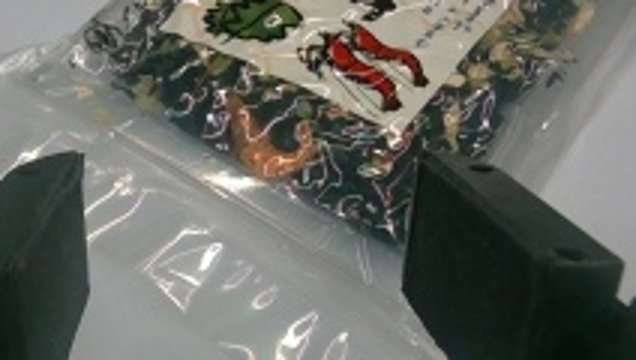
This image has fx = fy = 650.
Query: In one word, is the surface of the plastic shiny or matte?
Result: Shiny
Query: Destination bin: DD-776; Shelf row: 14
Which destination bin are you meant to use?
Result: The destination bin is DD-776.
Query: how much farther is the point at (295, 244) compared to the point at (427, 205)
Result: Along the viewing axis, the point at (295, 244) lies beyond the point at (427, 205) by 9 cm.
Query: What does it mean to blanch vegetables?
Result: Boil briefly, then cool in ice water
Query: How far is the packet at pixel (352, 13) from where the picture was taken?
Result: In this image, the depth of the packet at pixel (352, 13) is roughly 24 cm.
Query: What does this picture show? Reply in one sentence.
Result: A clear plastic bag of dark, dried-looking bits with an illustrated label lies between two black gripper fingers.
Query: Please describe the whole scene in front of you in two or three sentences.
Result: Your two black gripper fingers reach in from the left and right edges of the view. Between and beyond them is a clear plastic bag holding a mix of dark and lighter dried-looking pieces, with a pale label showing green and red drawings. The bag rests on a plain pale surface, and light reflects off its creases.
